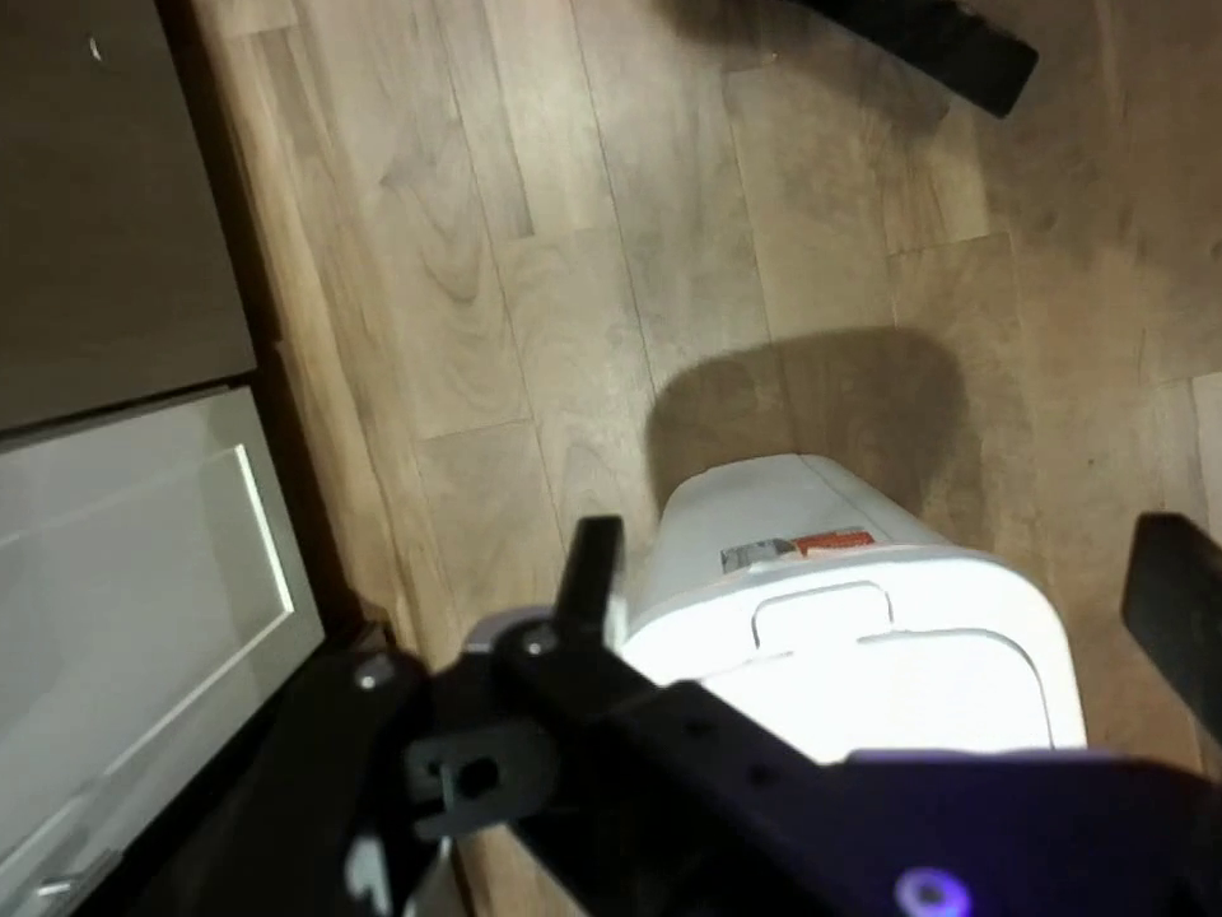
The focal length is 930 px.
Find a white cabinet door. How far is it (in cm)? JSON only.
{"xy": [105, 611], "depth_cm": 71.3}
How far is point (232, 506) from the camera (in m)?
0.922
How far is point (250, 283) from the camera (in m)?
1.113
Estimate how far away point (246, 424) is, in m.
0.984
